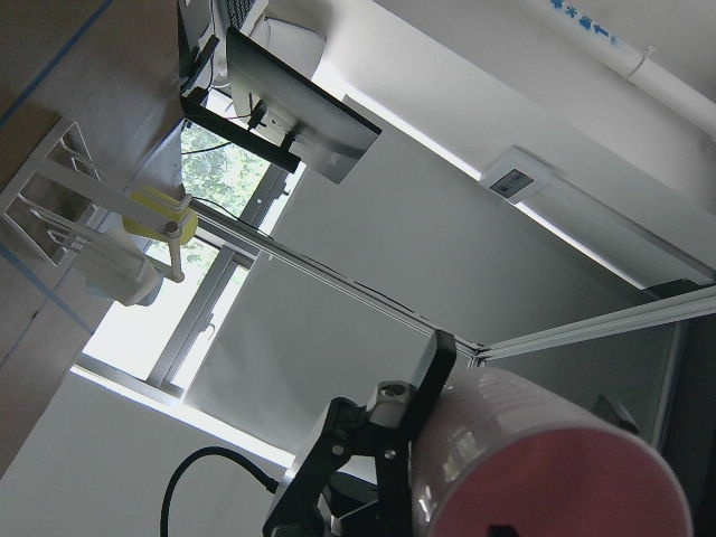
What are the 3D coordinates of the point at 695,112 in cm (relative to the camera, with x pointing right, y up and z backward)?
(150.1, 70.9, -230.7)

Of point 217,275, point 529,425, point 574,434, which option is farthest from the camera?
point 217,275

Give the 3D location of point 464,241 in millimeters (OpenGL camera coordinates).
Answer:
(580, 166, -2840)

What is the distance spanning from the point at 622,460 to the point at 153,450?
7.606 feet

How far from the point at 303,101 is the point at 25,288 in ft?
1.814

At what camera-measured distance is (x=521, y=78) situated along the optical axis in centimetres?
222.1

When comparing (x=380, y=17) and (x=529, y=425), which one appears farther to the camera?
(x=380, y=17)

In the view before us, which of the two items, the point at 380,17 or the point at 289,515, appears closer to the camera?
the point at 289,515

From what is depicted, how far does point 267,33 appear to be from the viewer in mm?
2297

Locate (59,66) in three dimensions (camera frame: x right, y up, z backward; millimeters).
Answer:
(-310, 213, -537)

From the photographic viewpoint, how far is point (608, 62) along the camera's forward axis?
2270mm

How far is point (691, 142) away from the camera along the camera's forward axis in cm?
240.0

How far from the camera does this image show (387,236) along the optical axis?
8.982ft

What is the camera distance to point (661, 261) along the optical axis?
9.053ft

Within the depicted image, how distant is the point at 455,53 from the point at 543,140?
58.7cm

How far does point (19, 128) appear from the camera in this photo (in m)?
0.524

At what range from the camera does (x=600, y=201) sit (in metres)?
2.615

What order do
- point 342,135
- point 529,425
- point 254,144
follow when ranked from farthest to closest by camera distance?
point 254,144 → point 342,135 → point 529,425

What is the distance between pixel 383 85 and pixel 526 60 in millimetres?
668

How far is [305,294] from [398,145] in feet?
3.171

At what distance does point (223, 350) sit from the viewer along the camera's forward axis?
240.0 centimetres

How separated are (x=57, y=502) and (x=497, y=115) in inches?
98.44

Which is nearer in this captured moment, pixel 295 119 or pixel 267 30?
pixel 295 119
